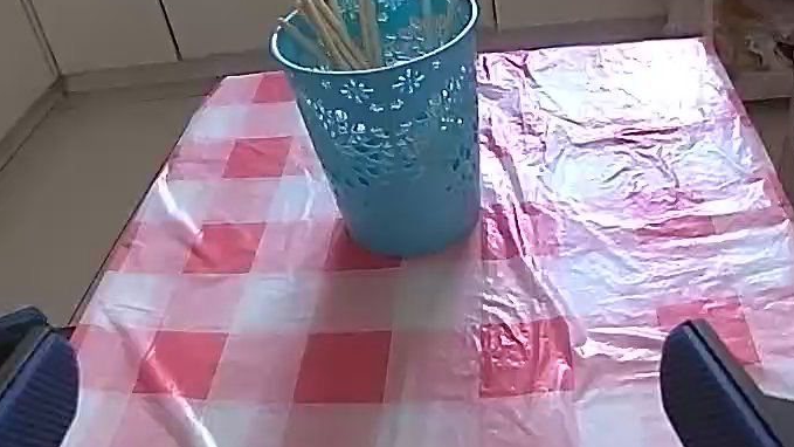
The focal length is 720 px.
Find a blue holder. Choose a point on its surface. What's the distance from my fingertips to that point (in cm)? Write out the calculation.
Where the fingertips would meet: at (376, 331), depth ≈ 12.9 cm
Blue holder: at (395, 146), depth ≈ 43.2 cm
Ahead = object depth - fingertip depth = 43.2 - 12.9 = 30.3 cm
Right of the fingertips ≈ 1.4 cm
Down from the fingertips ≈ -2.9 cm
Distance = sqrt(ahead^2 + right^2 + down^2) = sqrt(30.3^2 + 1.4^2 + (-2.9)^2) = 30.5 cm
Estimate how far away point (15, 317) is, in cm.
79.4
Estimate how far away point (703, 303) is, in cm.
39.8
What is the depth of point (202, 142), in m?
0.666
